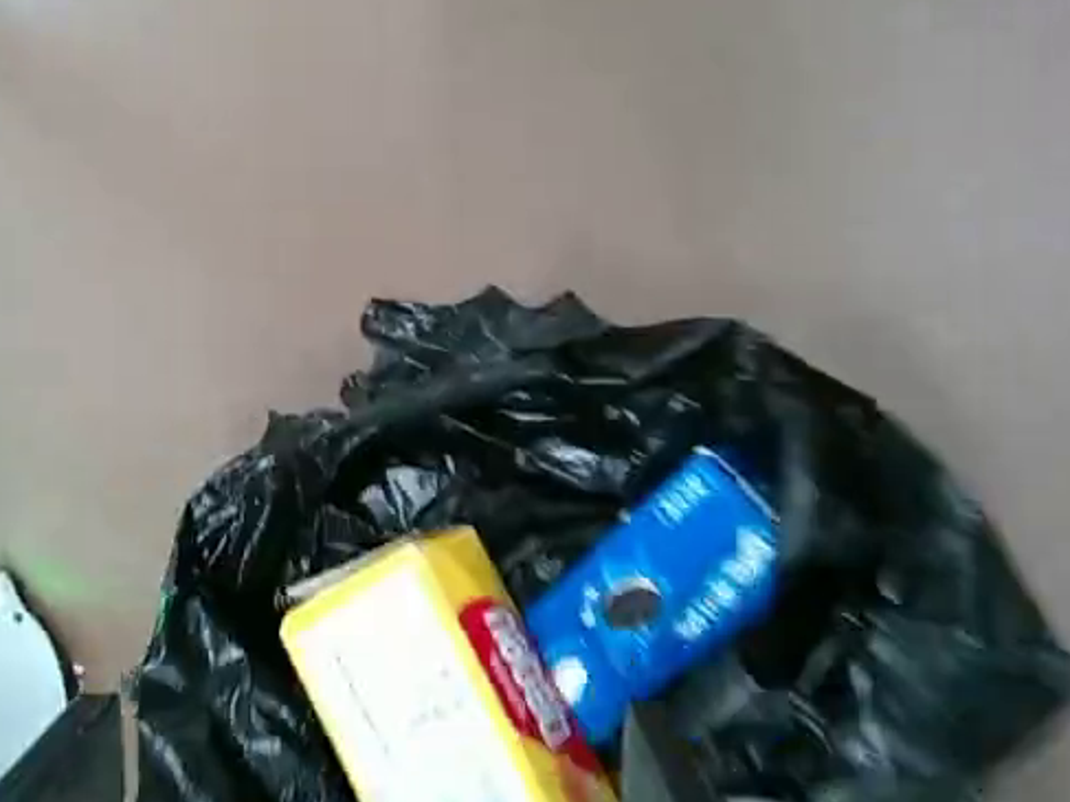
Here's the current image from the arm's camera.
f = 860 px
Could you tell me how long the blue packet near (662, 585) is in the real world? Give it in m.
Looks like 0.11 m.
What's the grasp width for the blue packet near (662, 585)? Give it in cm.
It's about 5 cm across.
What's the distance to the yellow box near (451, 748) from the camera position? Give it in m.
Roughly 0.32 m from the viewpoint.
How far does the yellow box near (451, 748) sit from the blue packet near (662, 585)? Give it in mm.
Just about 100 mm.
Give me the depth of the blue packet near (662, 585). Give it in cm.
Around 31 cm.
